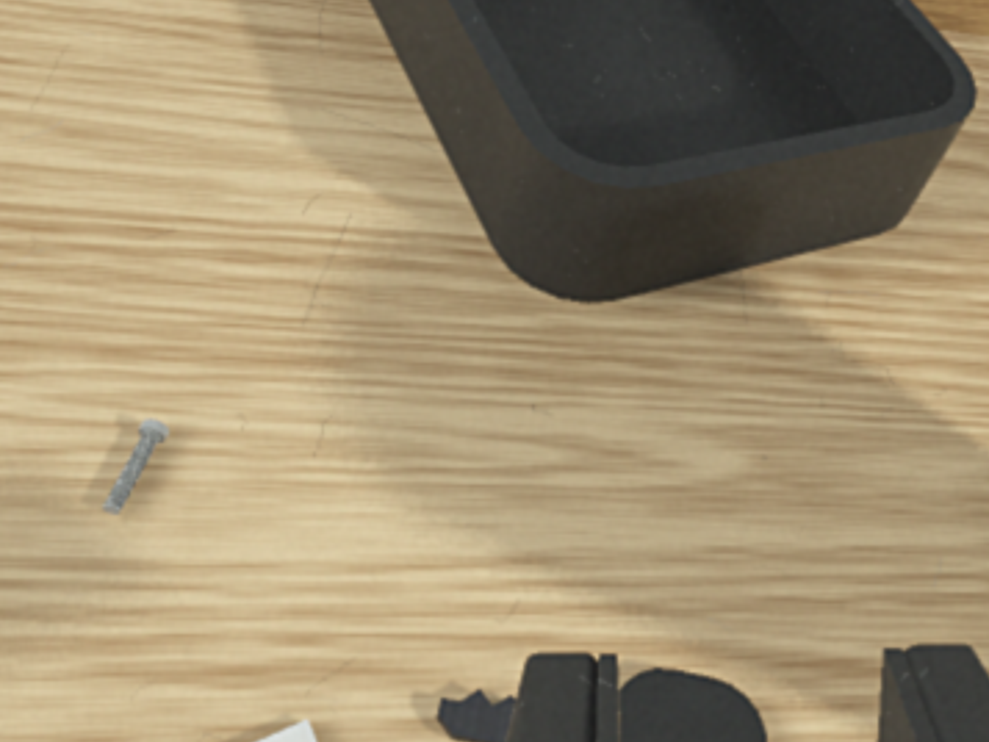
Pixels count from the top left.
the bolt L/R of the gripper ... left
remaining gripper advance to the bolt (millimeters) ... 73
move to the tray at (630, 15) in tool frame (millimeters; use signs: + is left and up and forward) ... (+10, +49, +206)
